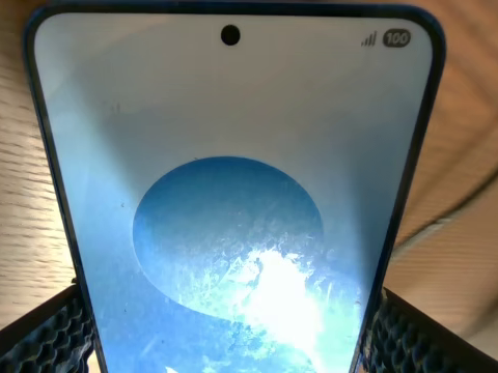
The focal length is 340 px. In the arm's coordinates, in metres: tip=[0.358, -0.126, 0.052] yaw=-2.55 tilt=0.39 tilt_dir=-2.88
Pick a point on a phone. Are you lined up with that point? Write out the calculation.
Phone: at (233, 113)
Spot straight below the gripper: (227, 305)
Error right in the picture ≈ 0.000 m
Error up in the picture ≈ 0.056 m
Picture right, in the arm's axes = (cos(yaw), sin(yaw)) = (cos(-2.55), sin(-2.55)) = (-0.830, -0.558)
Picture up, in the arm's axes = (-sin(yaw), cos(yaw)) = (0.558, -0.830)
Move = error right × picture right + error up × picture up = 0.000 × (-0.830, -0.558) + 0.056 × (0.558, -0.830) = (0.031, -0.046) m
New position = tip + move = (0.358, -0.126) + (0.031, -0.046) = (0.389, -0.172) m
Distance to move = √(0.031² + (-0.046)²) = 0.055 m
Lined up (within 0.02 m)? 0.055 ≥ 0.02, so no
